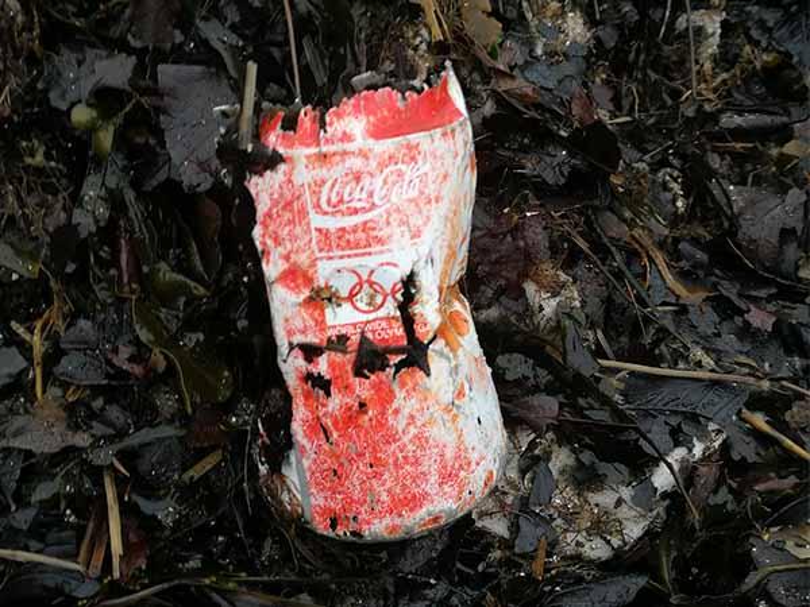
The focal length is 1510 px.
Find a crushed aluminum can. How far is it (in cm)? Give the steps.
Pixel: (378, 314)
Endpoints: (366, 92), (390, 537)
Apparent span = √((390 − 366)² + (537 − 92)²) = 446 px
Physical span ≈ 10.5 cm
Depth = focal length × physical span ÷ apparent span = 1510 × 10.5 ÷ 446 = 35.5 cm
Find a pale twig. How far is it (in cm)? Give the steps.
Pixel: (685, 374)
Endpoints: (597, 362), (770, 383)
Apparent span = √((770 − 597)² + (383 − 362)²) = 174 px
Physical span ≈ 4.9 cm
Depth = focal length × physical span ÷ apparent span = 1510 × 4.9 ÷ 174 = 42.5 cm
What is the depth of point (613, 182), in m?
0.433
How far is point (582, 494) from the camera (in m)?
0.423
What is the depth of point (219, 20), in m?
0.385
